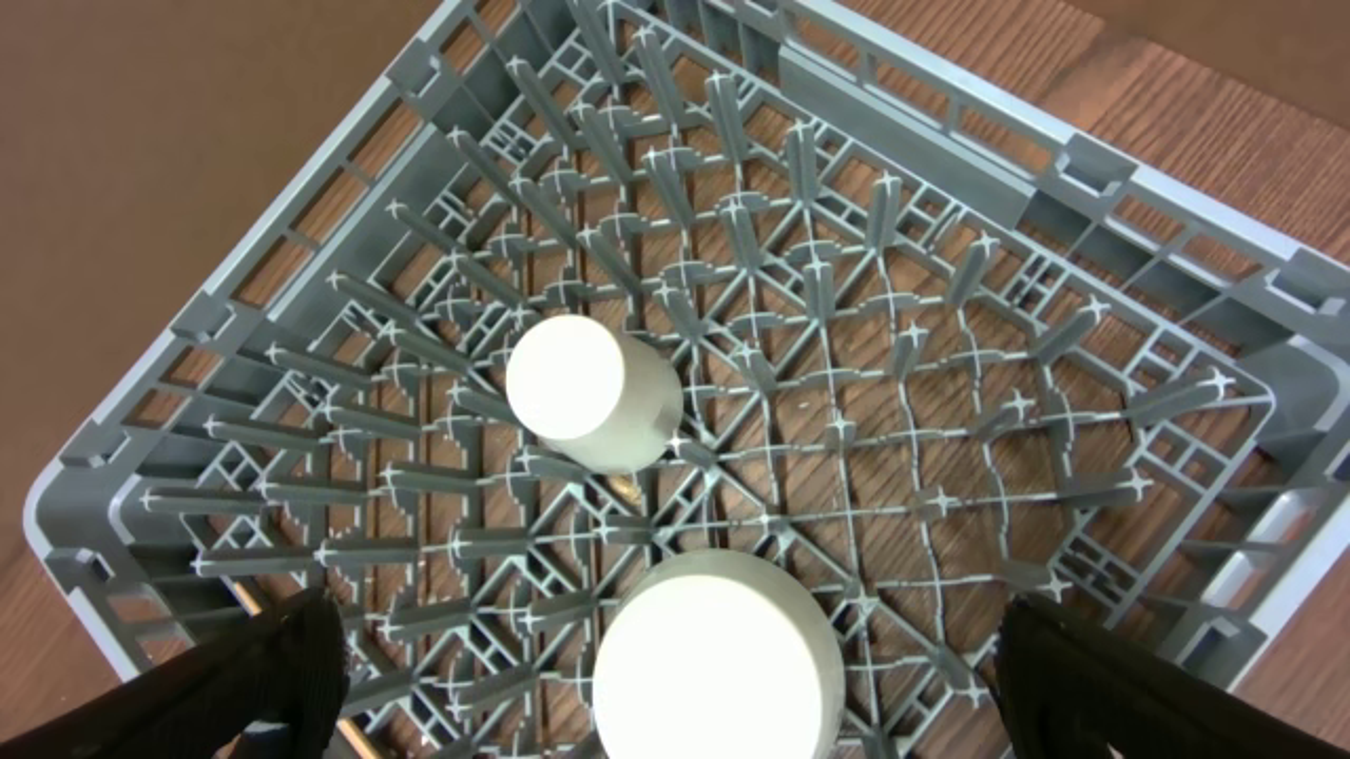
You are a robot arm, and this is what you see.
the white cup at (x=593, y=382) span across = 6.0 centimeters
